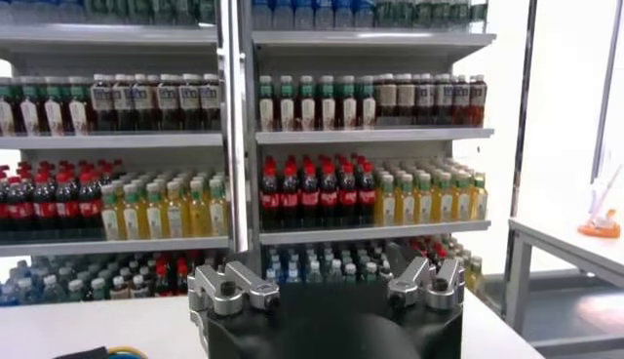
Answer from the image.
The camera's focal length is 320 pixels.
Prompt: Depth difference? the spot at (508, 40) vs. the spot at (428, 193).
A. 43.0 cm B. 62.5 cm
Response: A

Prompt: Please report the distance between the lens and the spot at (43, 100).
A. 203.6 cm B. 29.0 cm C. 106.3 cm D. 55.5 cm
Response: C

Prompt: Tell me the distance between the spot at (428, 193) and the spot at (43, 100).
A. 87.2 cm B. 334.9 cm C. 213.8 cm D. 136.5 cm
Response: D

